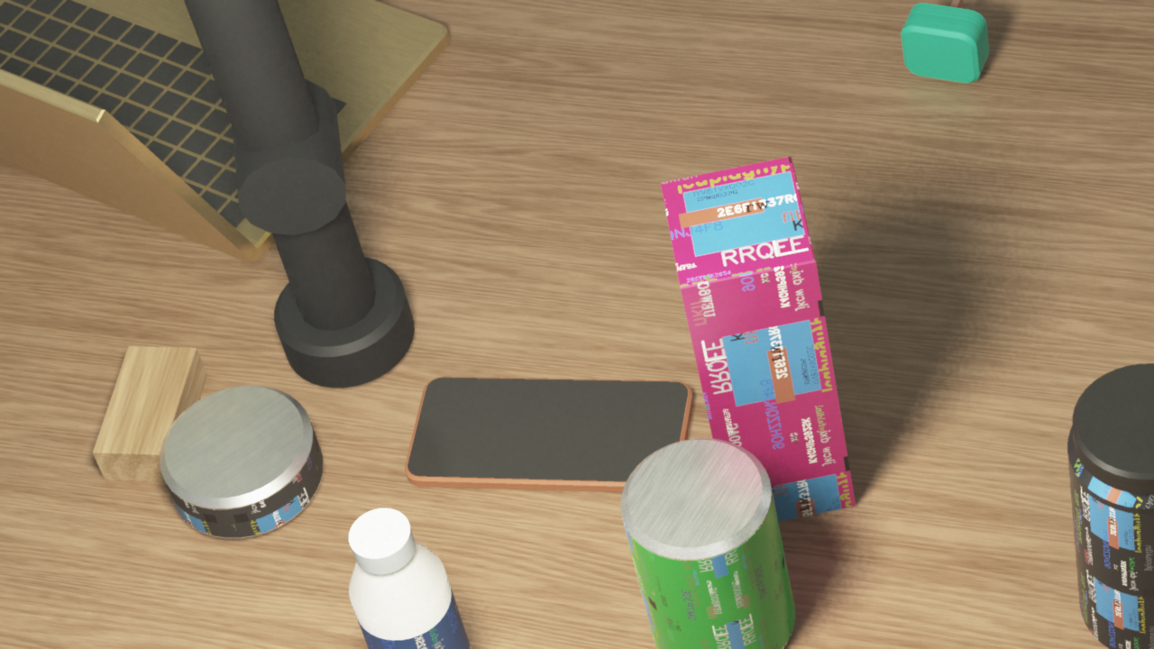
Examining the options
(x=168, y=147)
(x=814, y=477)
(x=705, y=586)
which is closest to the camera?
(x=705, y=586)

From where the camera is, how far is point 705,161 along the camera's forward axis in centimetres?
180.2

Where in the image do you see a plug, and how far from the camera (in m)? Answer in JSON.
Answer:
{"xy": [945, 42], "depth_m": 1.786}

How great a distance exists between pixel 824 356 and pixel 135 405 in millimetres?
414

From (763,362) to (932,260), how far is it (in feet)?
0.753

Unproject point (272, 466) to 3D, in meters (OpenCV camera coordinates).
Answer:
(-0.163, 0.076, 1.659)

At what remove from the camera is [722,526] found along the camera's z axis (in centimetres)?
148.8

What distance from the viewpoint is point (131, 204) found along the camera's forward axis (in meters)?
1.822

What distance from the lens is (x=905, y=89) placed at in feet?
5.950

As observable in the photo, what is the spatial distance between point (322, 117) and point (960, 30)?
0.388 meters

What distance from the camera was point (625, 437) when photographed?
1667 mm

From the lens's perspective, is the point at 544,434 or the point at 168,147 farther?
the point at 168,147

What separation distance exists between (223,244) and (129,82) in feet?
0.552

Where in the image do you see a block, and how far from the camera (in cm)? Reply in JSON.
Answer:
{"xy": [146, 409], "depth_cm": 171.5}

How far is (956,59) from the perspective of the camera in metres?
1.793

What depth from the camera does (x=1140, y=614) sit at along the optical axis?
1.493 metres

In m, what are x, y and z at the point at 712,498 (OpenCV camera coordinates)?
(0.066, 0.084, 1.500)

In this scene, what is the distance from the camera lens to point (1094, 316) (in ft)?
5.505

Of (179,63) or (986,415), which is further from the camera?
(179,63)
